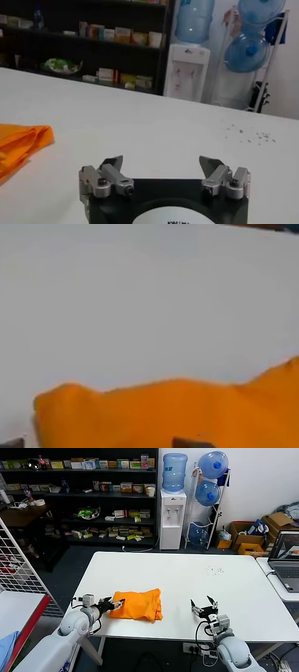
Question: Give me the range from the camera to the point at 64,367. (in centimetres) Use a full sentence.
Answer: The z-distance from the camera to the point at 64,367 is 30.4 centimetres.

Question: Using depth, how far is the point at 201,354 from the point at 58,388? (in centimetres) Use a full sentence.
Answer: The point at 58,388 lies at a distance from the point at 201,354 of about 16.1 centimetres.

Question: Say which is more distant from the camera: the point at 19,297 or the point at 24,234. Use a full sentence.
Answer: For the point at 19,297 versus the point at 24,234, the deeper object is the point at 24,234.

